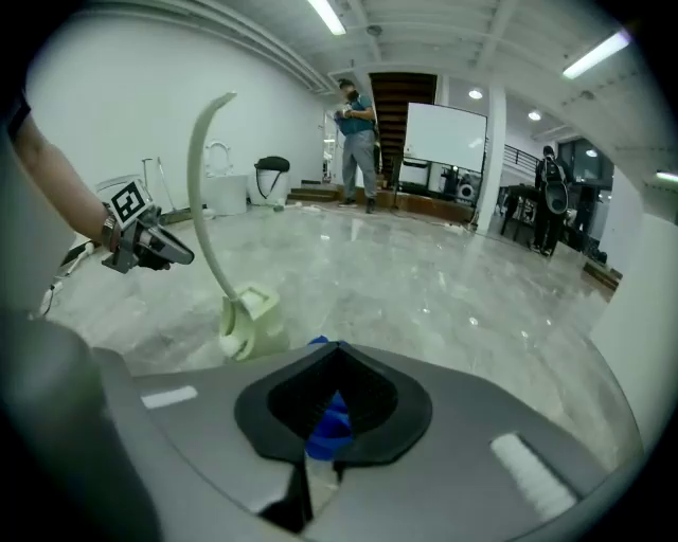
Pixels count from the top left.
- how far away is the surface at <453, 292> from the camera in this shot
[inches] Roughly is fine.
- ~19 in
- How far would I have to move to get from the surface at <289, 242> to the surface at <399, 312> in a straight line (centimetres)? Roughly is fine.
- ~60 cm
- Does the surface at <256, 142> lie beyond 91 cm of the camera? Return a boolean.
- True
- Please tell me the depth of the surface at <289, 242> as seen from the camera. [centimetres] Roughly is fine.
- ~77 cm
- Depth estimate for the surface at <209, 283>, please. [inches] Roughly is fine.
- ~17 in
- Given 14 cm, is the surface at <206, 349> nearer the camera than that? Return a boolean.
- False
